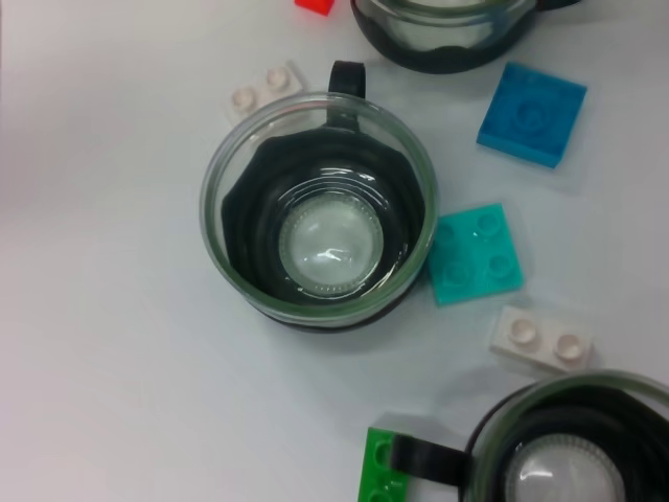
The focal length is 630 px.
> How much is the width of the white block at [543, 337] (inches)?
roughly 0.6 in
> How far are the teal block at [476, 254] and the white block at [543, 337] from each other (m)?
roughly 0.037 m
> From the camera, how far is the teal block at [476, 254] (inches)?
roughly 9.3 in
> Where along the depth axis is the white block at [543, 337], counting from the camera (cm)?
roughly 22.5 cm
